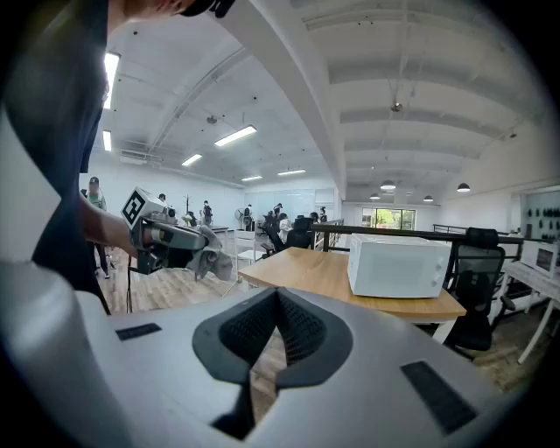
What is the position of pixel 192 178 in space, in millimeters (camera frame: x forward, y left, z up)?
(5314, 3951, 2058)

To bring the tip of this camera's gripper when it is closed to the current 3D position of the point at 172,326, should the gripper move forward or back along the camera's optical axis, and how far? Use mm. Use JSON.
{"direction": "back", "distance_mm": 65}

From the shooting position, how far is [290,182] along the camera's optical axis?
20.809 ft

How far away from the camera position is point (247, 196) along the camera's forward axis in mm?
6823

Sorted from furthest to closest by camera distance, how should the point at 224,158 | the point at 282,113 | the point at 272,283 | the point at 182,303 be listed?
the point at 224,158, the point at 282,113, the point at 182,303, the point at 272,283

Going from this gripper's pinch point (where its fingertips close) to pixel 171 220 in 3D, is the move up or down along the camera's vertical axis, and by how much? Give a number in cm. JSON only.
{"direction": "up", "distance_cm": 5.8}

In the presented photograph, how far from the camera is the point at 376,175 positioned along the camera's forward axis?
225.92 inches

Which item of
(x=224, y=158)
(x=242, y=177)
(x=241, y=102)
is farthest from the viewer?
(x=242, y=177)

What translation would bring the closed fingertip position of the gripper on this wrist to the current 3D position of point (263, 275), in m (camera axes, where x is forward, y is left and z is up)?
(0.662, 0.082, -0.269)

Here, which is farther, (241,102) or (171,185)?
(171,185)

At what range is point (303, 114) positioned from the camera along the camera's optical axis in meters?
1.15

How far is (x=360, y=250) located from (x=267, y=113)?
379.9 cm

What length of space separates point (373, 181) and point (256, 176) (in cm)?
607.5

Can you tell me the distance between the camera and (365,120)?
2627 mm

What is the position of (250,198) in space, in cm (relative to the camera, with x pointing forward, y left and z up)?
(676.7, 145.2, 127.7)

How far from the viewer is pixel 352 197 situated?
617.0 cm

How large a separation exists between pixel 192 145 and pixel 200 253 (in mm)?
5897

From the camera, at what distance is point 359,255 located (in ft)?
1.71

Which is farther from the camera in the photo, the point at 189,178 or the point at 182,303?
the point at 189,178

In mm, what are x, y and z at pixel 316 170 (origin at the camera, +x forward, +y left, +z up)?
(6018, -1843, 2542)

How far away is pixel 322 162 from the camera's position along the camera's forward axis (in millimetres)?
5682

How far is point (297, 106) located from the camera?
1033mm

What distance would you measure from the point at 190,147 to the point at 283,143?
143.64 inches

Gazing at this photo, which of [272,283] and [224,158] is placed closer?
[272,283]

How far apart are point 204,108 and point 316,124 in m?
3.03

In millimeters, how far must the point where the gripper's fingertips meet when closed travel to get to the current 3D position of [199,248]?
162

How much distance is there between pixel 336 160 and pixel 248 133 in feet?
6.40
